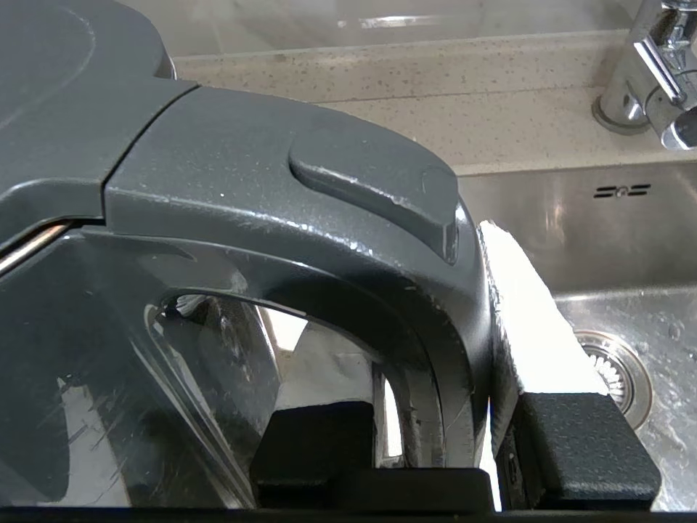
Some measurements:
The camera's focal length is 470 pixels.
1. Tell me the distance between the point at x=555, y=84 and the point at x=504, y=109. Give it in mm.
I'd say 48 mm.
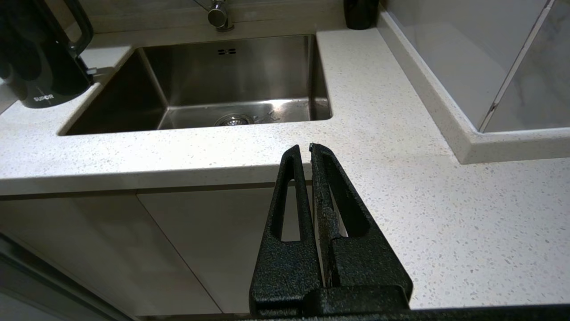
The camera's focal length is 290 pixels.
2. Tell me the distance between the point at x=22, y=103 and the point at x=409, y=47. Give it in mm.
I'd say 792 mm.
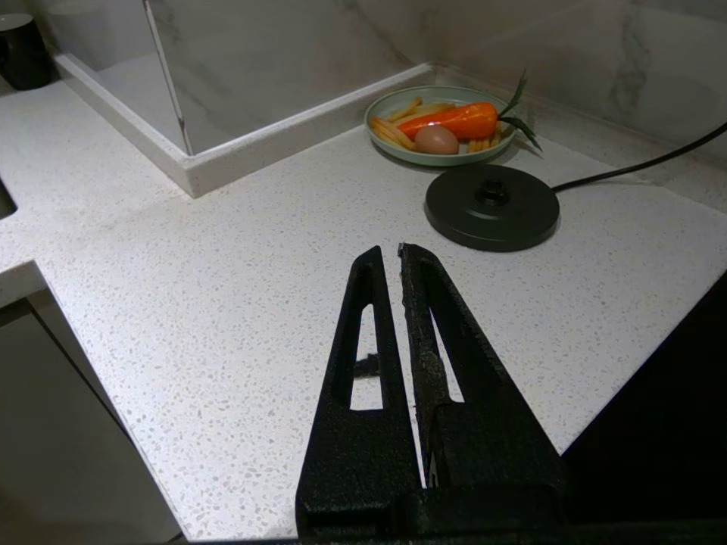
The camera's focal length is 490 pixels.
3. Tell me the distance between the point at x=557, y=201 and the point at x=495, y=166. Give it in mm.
I'd say 88 mm.
